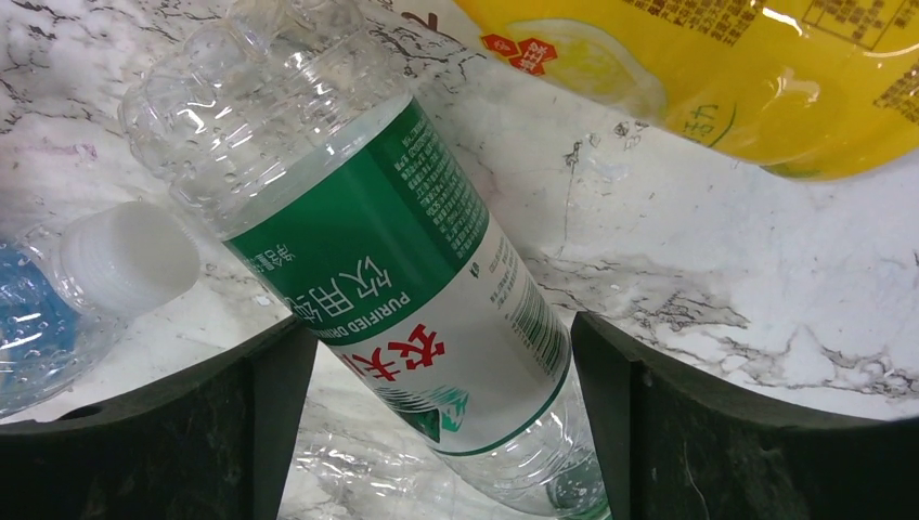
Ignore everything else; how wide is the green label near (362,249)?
about 3.6 cm

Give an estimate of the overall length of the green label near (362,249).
about 5.2 cm

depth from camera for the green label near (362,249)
about 10.2 cm

